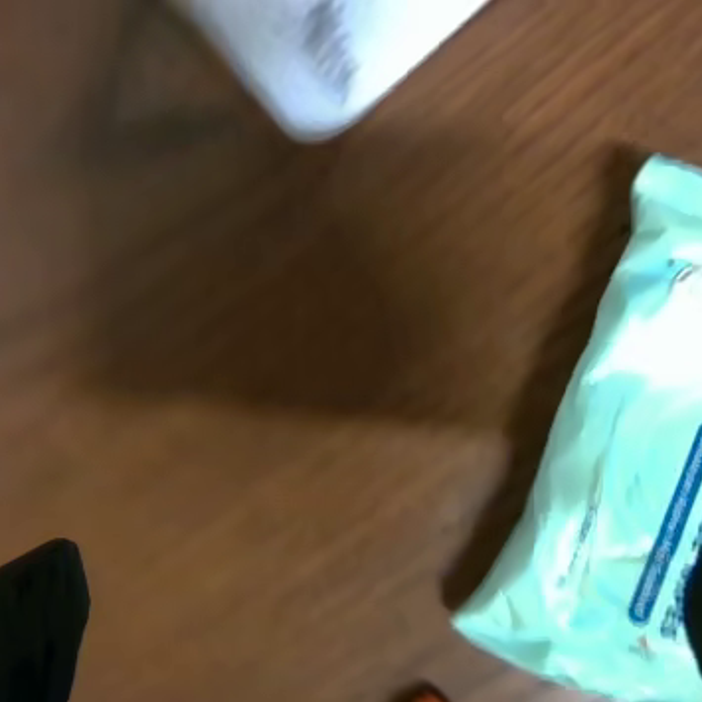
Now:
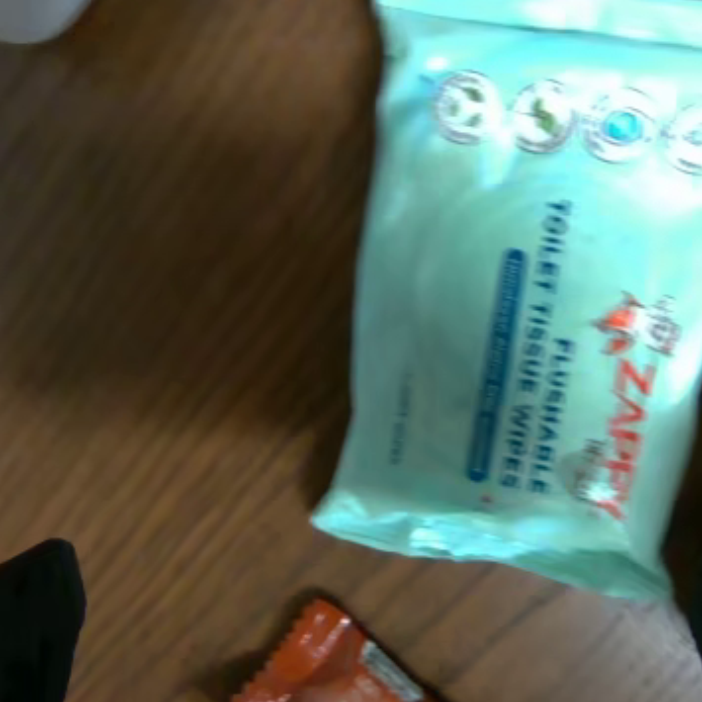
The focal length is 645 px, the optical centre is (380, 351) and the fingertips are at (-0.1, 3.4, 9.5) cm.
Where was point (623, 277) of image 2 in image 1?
out of view
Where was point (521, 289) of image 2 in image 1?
out of view
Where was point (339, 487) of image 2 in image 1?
[498, 595]
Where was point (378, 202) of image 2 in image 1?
[595, 352]
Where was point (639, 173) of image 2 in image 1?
out of view
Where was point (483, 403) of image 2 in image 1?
[656, 552]
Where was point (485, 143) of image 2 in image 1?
out of view
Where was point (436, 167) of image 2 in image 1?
[659, 336]
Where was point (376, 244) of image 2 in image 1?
[584, 391]
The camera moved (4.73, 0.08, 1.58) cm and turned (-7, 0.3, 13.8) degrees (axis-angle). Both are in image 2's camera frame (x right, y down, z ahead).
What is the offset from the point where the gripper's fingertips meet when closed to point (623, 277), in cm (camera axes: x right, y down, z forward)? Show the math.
Match in image 1: out of view, so can't triangulate
Estimated depth ≈ 12.6 cm
Right of the camera = (x − centre x) × depth ÷ focal length = (623 − 380) × 12.6 ÷ 645 = 4.7 cm
Down from the camera = (y − centre y) × depth ÷ focal length = (277 − 351) × 12.6 ÷ 645 = -1.4 cm
Offset = (right, down, depth) − fingertips = (4.7, -1.4, 12.6) − (-0.1, 3.4, 9.5) = (4.8, -4.8, 3.1) cm
Between the fingers? no
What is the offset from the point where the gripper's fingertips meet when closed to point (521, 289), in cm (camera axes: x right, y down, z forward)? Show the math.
Match in image 1: out of view, so can't triangulate
Estimated depth ≈ 12.8 cm
Right of the camera = (x − centre x) × depth ÷ focal length = (521 − 380) × 12.8 ÷ 645 = 2.8 cm
Down from the camera = (y − centre y) × depth ÷ focal length = (289 − 351) × 12.8 ÷ 645 = -1.2 cm
Offset = (right, down, depth) − fingertips = (2.8, -1.2, 12.8) − (-0.1, 3.4, 9.5) = (2.9, -4.6, 3.3) cm
Between the fingers? no
